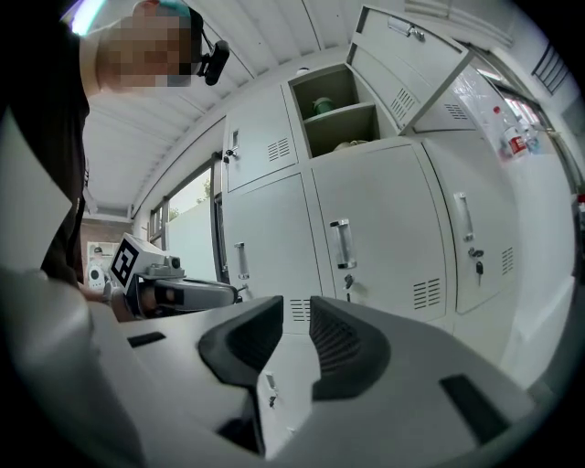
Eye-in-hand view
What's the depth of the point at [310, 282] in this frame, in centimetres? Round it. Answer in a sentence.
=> The z-distance from the camera to the point at [310, 282] is 32 cm.
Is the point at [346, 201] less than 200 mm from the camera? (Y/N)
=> N
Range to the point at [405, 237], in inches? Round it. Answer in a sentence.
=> Measured from the camera, the point at [405, 237] is 10 in away.
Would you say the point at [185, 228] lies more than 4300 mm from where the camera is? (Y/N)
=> N
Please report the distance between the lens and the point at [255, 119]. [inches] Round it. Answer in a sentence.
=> The point at [255, 119] lies at roughly 17 in from the camera.
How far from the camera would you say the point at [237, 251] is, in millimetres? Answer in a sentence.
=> The camera is separated from the point at [237, 251] by 403 mm.
